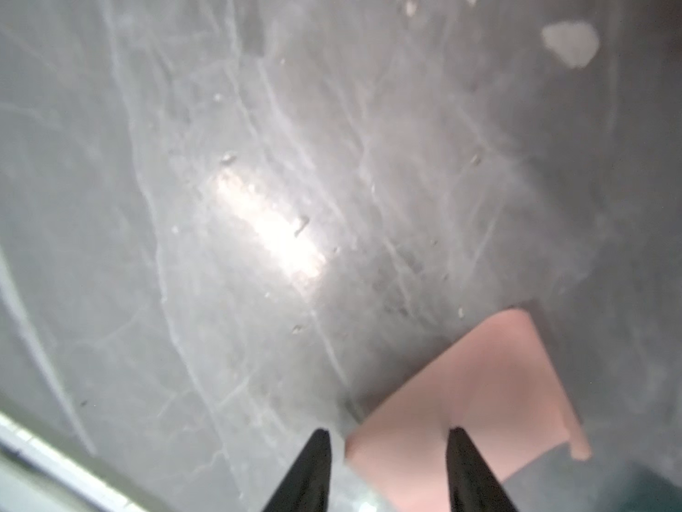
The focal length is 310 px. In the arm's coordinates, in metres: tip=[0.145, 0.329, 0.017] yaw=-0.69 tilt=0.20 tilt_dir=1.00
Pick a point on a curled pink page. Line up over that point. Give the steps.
Curled pink page: at (488, 389)
Where the gripper would land: (383, 427)
Error right in the picture ≈ 0.033 m
Error up in the picture ≈ 0.014 m
Picture right, in the arm's axes = (cos(yaw), sin(yaw)) = (cos(-0.69), sin(-0.69)) = (0.771, -0.637)
Picture up, in the arm's axes = (-sin(yaw), cos(yaw)) = (0.637, 0.771)
Move = error right · picture right + error up · picture up = 0.033 · (0.771, -0.637) + 0.014 · (0.637, 0.771) = (0.034, -0.010) m
Target = tip + move = (0.145, 0.329) + (0.034, -0.010) = (0.179, 0.319) m
Distance to move = √(0.034² + (-0.010)²) = 0.035 m
Lined up already (within 0.02 m)? 0.035 ≥ 0.02, so no
